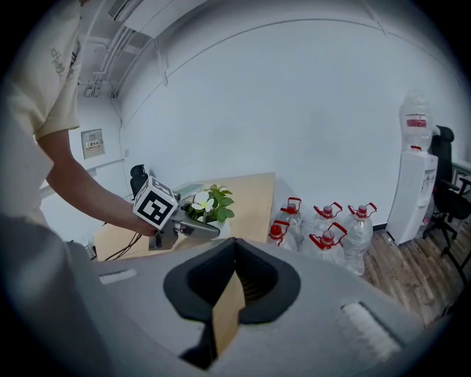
A gripper closing on the plant at pixel column 210, row 205 needs an opening of about 10.3 centimetres.
The plant at pixel column 210, row 205 sits 24.5 centimetres from the camera.
